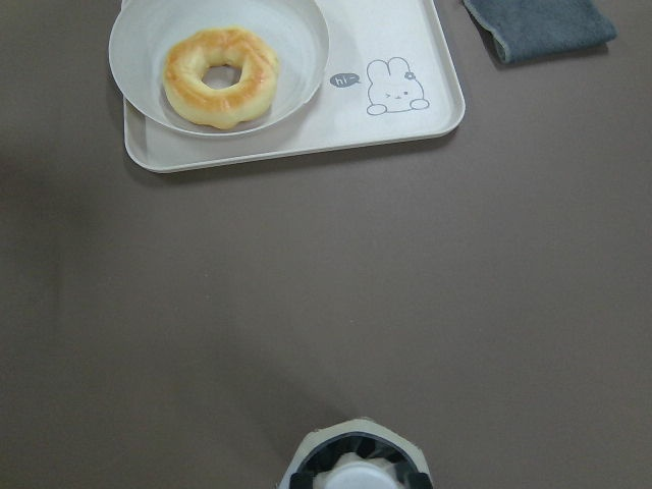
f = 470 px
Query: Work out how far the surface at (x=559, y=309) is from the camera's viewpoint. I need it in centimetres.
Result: Roughly 38.7 centimetres.
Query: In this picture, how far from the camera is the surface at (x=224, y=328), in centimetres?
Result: It's about 37.2 centimetres away.
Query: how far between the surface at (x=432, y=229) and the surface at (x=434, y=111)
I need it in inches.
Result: They're about 4.7 inches apart.
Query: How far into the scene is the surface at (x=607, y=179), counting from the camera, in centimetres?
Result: Depth: 42.9 centimetres.
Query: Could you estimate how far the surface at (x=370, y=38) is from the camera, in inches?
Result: It's about 18.6 inches away.
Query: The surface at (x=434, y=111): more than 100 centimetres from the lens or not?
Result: no
